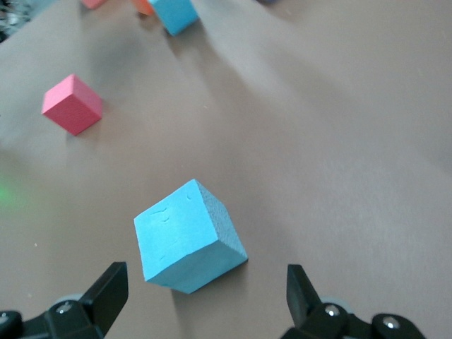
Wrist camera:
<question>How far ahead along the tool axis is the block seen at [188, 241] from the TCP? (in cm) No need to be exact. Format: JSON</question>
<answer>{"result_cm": 3}</answer>
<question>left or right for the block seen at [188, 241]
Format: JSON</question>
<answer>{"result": "left"}</answer>
